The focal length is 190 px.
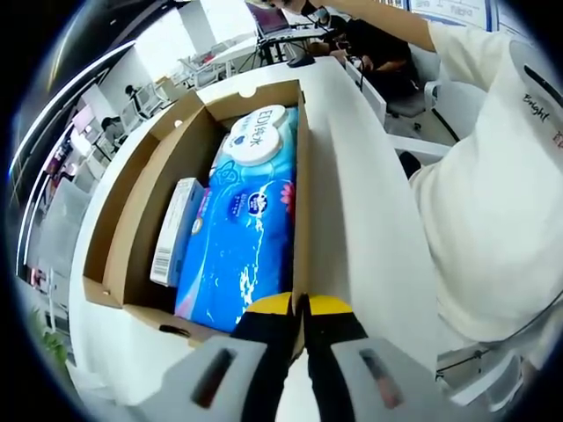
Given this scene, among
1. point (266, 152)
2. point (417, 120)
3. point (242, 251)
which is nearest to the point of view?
point (242, 251)

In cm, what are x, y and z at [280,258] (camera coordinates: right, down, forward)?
(-1.0, 3.2, 13.3)

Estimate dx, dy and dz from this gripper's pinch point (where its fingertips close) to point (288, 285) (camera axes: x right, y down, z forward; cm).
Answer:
(-0.2, 0.1, 0.3)

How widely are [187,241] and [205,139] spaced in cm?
16.0

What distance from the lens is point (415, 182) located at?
10.54 inches

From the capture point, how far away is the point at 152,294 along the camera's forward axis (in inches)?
5.14

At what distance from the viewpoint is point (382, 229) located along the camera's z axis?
18.1cm

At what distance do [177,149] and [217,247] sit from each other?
14.2 cm

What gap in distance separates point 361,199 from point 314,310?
0.15 metres

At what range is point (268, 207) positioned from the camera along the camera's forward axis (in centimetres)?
14.7

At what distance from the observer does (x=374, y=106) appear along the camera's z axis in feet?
1.29

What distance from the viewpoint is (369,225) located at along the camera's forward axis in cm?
18.6

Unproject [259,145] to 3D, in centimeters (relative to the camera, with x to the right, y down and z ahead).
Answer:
(-3.5, -7.0, 18.1)

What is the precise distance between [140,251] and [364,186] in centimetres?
25.4

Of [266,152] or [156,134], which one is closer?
[266,152]

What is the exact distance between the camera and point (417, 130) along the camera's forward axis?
124.0 cm

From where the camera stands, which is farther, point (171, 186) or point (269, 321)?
point (171, 186)

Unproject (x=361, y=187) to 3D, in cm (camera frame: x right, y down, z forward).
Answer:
(8.1, -3.1, 21.0)

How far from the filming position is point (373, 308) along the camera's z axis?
146 millimetres

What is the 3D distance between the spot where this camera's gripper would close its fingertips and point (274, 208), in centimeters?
6.0

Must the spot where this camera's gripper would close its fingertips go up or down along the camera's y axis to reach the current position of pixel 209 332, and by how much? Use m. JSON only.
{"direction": "down", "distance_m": 0.031}

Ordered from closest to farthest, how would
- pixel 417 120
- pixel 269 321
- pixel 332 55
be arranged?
pixel 269 321 → pixel 332 55 → pixel 417 120

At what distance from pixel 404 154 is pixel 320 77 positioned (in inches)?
11.70

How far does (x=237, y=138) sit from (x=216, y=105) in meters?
0.10

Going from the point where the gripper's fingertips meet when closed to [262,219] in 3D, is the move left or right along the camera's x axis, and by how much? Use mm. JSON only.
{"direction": "left", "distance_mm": 22}

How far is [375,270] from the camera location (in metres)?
0.16

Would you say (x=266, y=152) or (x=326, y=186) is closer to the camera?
(x=266, y=152)
